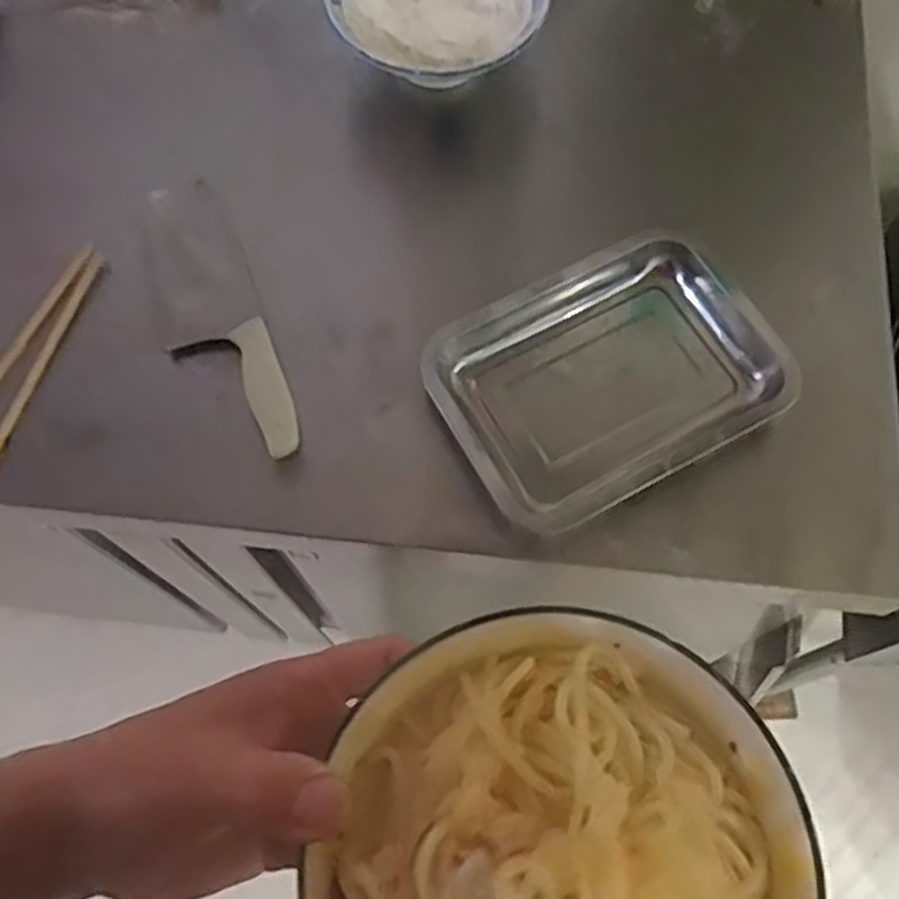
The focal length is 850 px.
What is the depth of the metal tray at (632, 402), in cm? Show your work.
Edges: (466, 458), (754, 304)
True size: about 25.5 cm
Size in the image = sqrt((754 - 466)^2 + (458 - 304)^2) = 327 px
Depth = focal length * true size / size in the image = 850 * 25.5 / 327 = 66.3 cm
